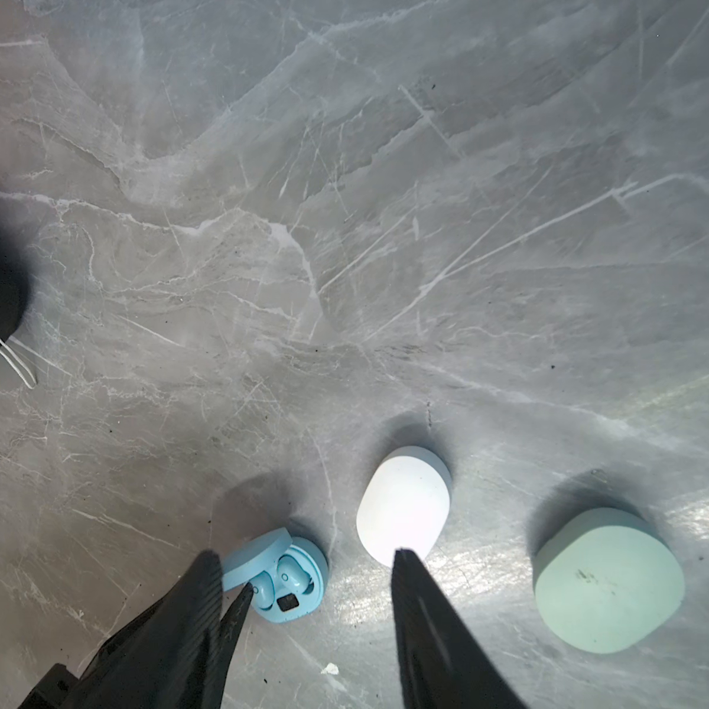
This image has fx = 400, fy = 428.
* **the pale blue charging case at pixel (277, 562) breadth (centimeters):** 5.9
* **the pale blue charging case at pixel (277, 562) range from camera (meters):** 0.233
